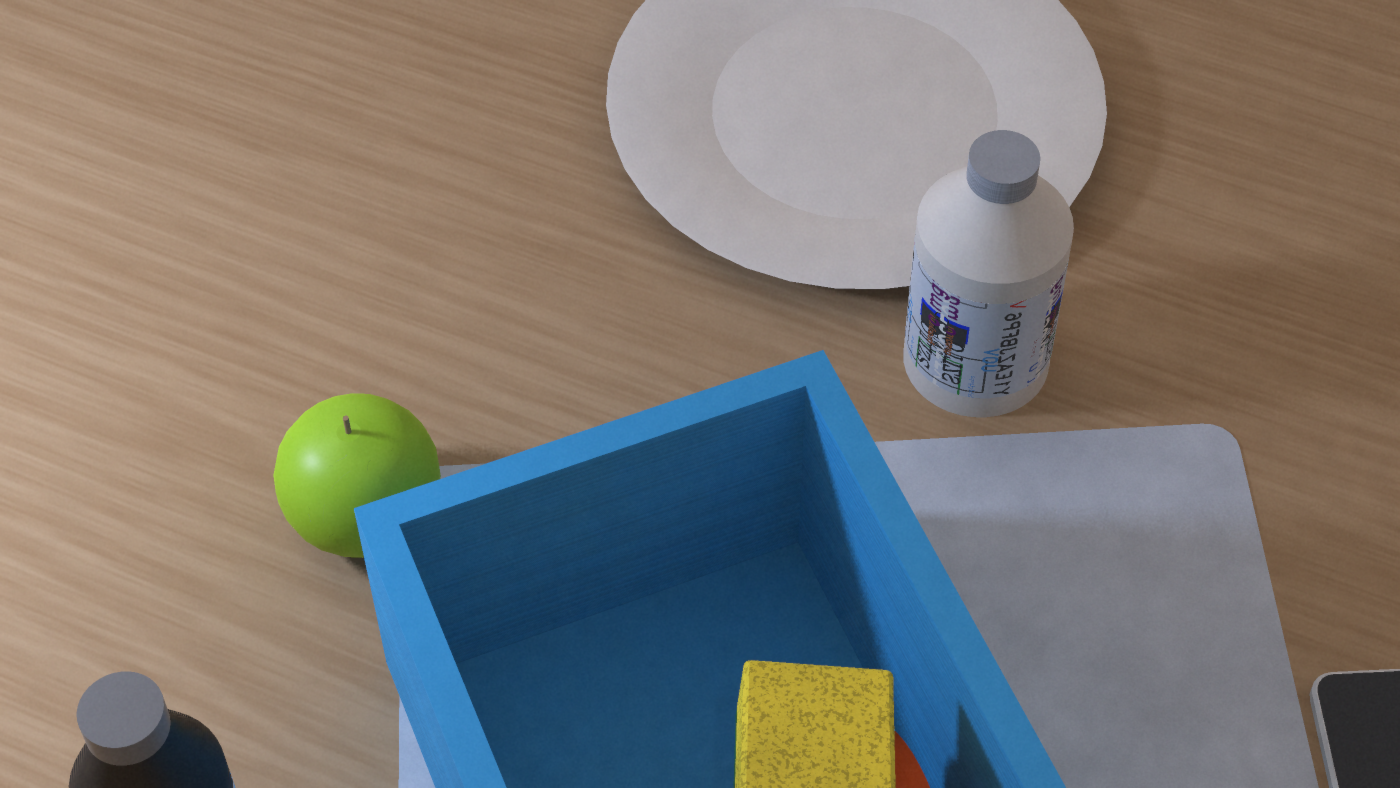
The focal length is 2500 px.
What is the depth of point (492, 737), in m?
1.046
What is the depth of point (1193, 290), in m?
1.189
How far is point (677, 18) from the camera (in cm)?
127.8
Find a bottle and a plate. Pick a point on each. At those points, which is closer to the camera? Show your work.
Bottle: pixel (987, 280), depth ≈ 106.7 cm
Plate: pixel (840, 119), depth ≈ 124.8 cm
Depths: 106.7 < 124.8
Closer to the camera: bottle
